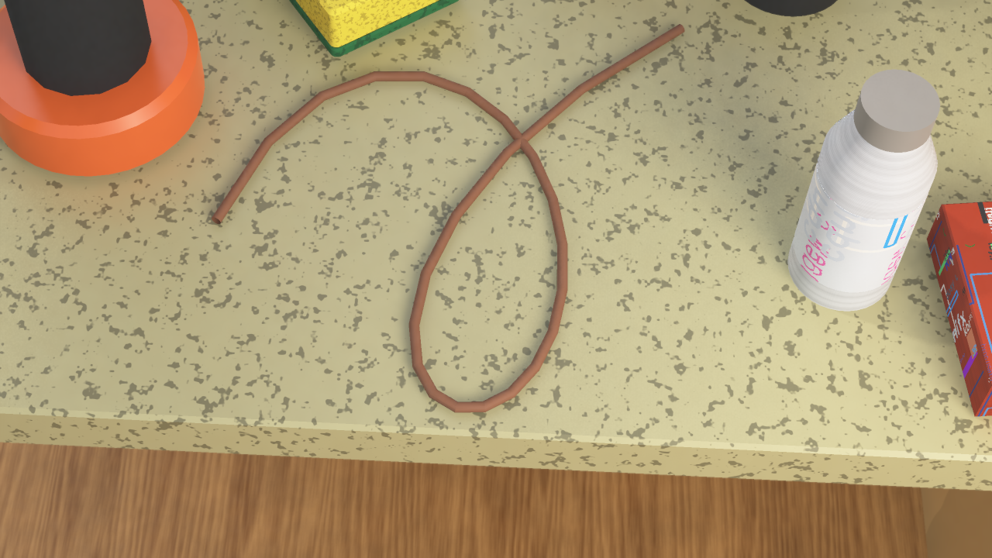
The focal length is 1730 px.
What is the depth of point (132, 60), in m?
0.745
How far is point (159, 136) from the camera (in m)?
0.757
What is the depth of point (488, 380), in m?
0.715
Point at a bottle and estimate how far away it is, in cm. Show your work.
Pixel: (866, 193)
Edges: (815, 170), (921, 209)
Apparent span = √((921 - 815)² + (209 - 170)²) = 113 px
True span ≈ 4.4 cm
Distance = focal length · true span / apparent span = 1730 · 4.4 / 113 = 67.4 cm
